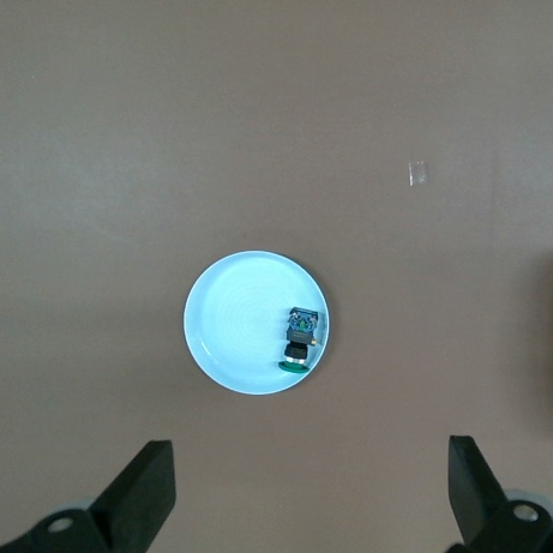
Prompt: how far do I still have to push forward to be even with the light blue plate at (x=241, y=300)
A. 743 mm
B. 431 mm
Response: B

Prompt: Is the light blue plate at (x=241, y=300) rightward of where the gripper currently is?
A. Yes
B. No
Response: B

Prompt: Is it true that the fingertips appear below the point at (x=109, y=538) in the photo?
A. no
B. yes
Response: A

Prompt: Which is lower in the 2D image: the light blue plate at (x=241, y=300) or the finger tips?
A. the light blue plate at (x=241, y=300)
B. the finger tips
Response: B

